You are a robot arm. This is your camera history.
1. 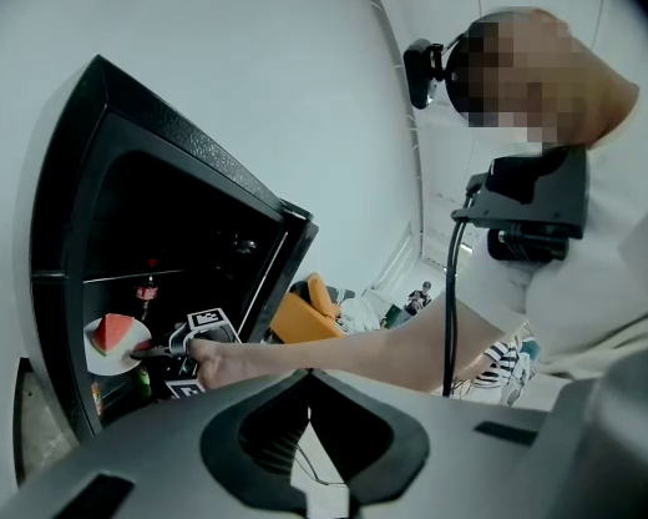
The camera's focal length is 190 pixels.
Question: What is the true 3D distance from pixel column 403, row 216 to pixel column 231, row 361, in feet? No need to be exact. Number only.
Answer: 11

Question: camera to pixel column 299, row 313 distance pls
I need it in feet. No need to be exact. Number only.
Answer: 5

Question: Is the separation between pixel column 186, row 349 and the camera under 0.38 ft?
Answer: No.

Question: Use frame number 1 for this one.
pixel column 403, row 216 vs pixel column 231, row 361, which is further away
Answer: pixel column 403, row 216

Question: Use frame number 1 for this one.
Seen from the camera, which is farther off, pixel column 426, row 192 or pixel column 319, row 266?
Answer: pixel column 426, row 192

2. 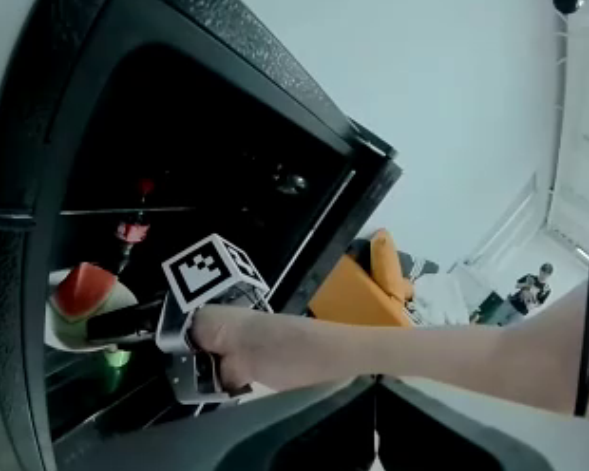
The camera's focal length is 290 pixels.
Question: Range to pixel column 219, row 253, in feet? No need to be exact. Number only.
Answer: 1

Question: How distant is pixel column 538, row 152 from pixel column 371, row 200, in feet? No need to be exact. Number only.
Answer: 11

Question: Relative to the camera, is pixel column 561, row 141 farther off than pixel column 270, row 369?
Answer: Yes.

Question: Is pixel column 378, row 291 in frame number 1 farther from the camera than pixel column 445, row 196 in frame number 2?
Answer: Yes.

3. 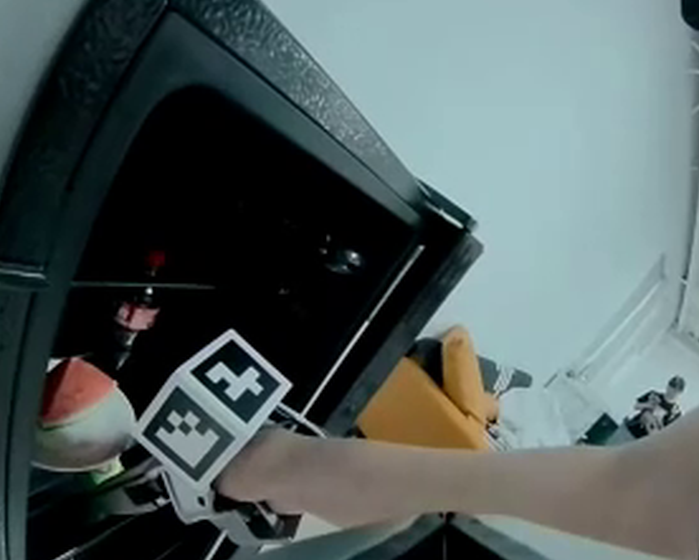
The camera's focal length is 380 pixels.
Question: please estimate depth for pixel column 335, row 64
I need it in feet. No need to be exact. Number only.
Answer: 3

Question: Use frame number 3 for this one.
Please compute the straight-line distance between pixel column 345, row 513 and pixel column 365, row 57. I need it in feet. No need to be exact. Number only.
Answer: 3

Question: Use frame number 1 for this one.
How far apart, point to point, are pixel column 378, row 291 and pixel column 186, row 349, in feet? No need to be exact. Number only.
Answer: 12

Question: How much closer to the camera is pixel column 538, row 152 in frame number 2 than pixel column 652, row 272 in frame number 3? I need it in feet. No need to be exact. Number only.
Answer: 2

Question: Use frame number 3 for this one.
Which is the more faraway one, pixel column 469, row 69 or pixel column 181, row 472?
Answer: pixel column 469, row 69

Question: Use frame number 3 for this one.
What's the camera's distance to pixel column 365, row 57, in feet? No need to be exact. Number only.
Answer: 3

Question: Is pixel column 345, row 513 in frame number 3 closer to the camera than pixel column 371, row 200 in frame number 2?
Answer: Yes.

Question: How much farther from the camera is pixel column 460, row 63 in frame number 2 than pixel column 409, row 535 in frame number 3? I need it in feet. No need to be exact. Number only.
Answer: 4

